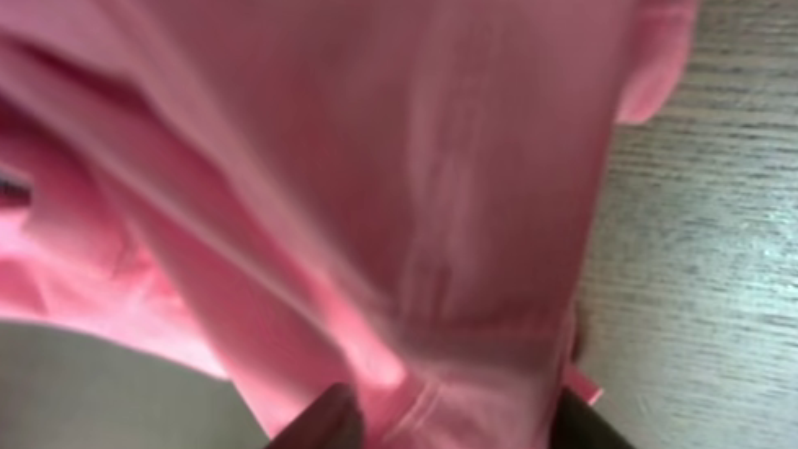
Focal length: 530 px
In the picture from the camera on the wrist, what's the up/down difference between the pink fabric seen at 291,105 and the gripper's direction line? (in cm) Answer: Up 4.9 centimetres
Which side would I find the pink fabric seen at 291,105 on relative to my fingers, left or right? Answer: Left
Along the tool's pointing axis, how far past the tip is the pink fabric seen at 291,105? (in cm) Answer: 2.8 centimetres
